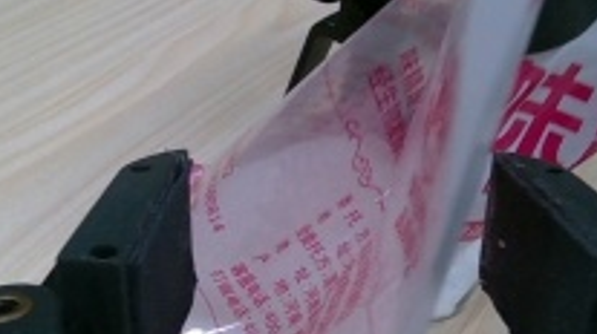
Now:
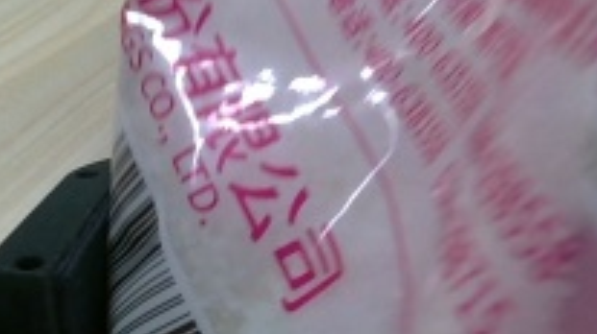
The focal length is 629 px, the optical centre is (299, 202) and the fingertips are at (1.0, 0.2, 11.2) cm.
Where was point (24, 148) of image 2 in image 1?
[83, 202]
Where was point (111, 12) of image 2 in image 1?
[166, 82]
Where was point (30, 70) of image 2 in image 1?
[91, 131]
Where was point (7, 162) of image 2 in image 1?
[68, 215]
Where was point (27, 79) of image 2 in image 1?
[88, 139]
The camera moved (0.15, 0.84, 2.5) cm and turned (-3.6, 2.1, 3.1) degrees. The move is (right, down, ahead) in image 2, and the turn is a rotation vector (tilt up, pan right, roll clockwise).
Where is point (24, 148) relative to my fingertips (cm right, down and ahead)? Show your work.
Same point in image 1: (83, 202)
Lens distortion: small
With the camera's turn undone = (83, 202) rotated by (3.6, -2.1, -3.1) degrees = (56, 175)
Disparity in x = 56 - 24 = 32 px
Pixels from centre = 56 - 299 = -243 px
Depth = (focal length · move right - pixels from centre · move ahead) / disparity = (629 · 0.15 - (-243) · 2.5) / 32 = (94.35 - (-607.5)) / 32 = 701.85 / 32 = 21.9 cm
Right of the camera = (x - centre x) · depth / focal length = (24 - 299) · 21.9 / 629 = -9.6 cm
Down from the camera = (y - centre y) · depth / focal length = (148 - 202) · 21.9 / 629 = -1.9 cm
Offset = (right, down, depth) - fingertips = (-9.6, -1.9, 21.9) - (1.0, 0.2, 11.2) = (-10.6, -2.1, 10.7) cm
Between the fingers? no
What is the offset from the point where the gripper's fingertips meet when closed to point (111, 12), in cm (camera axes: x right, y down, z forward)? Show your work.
Same point in image 1: (166, 82)
Lens distortion: small
With the camera's turn undone = (166, 82) rotated by (3.6, -2.1, -3.1) degrees = (132, 47)
Disparity in y = 47 - 12 = 35 px
Pixels from centre = 47 - 202 = -155 px
Depth = (focal length · move down - pixels from centre · move ahead) / disparity = (629 · 0.84 - (-155) · 2.5) / 35 = (528.36 - (-387.5)) / 35 = 915.86 / 35 = 26.2 cm
Right of the camera = (x - centre x) · depth / focal length = (111 - 299) · 26.2 / 629 = -7.8 cm
Down from the camera = (y - centre y) · depth / focal length = (12 - 202) · 26.2 / 629 = -7.9 cm
Offset = (right, down, depth) - fingertips = (-7.8, -7.9, 26.2) - (1.0, 0.2, 11.2) = (-8.8, -8.1, 15.0) cm
Between the fingers? no
